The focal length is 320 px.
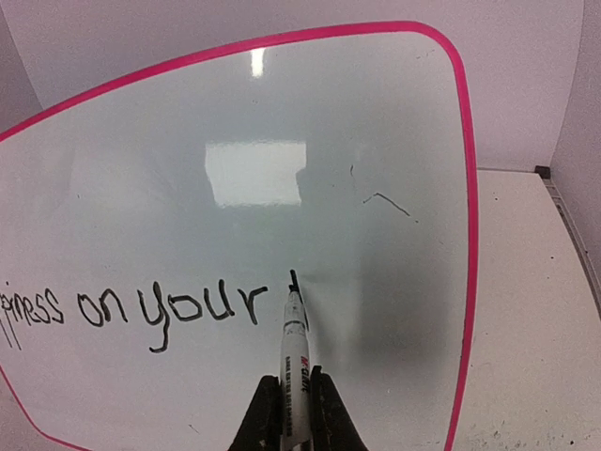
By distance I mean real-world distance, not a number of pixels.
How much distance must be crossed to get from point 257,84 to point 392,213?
0.092m

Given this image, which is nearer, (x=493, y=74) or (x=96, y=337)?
(x=96, y=337)

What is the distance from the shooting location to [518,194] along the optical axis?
41.8cm

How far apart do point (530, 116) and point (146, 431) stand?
642 millimetres

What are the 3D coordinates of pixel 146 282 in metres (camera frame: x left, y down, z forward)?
(0.088, 0.032, 0.176)

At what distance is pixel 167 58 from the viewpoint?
48.2 centimetres

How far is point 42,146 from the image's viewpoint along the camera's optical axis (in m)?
0.164

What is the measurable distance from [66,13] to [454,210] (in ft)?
2.358

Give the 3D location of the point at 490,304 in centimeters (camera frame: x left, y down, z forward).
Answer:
(-21.6, 8.5, 30.6)

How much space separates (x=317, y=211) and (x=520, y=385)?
0.895 feet

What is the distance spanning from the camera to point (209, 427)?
7.61 inches

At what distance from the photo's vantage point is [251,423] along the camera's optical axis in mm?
65

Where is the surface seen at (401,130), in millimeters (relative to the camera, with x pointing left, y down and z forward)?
(-52, -47, 146)

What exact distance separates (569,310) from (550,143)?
0.315 metres

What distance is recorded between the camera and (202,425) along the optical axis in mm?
194

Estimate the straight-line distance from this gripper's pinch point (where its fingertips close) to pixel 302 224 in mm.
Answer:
86

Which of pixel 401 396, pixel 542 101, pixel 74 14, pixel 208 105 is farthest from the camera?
pixel 74 14

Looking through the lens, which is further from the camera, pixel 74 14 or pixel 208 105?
pixel 74 14

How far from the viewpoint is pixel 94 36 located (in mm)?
459

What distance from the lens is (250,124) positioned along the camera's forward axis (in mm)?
150

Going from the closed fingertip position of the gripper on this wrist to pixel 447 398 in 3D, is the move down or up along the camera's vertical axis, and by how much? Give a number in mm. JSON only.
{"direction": "down", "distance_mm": 58}

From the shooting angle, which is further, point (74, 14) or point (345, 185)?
point (74, 14)

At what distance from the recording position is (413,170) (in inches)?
5.94

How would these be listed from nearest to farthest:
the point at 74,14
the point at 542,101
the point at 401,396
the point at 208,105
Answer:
the point at 208,105 < the point at 401,396 < the point at 542,101 < the point at 74,14

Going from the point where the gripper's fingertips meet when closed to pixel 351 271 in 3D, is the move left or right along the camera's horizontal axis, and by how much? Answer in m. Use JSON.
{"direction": "right", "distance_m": 0.027}

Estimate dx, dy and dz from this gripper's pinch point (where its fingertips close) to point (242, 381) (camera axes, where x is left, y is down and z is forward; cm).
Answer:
(3.5, 4.4, 8.9)

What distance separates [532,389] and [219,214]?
1.055ft
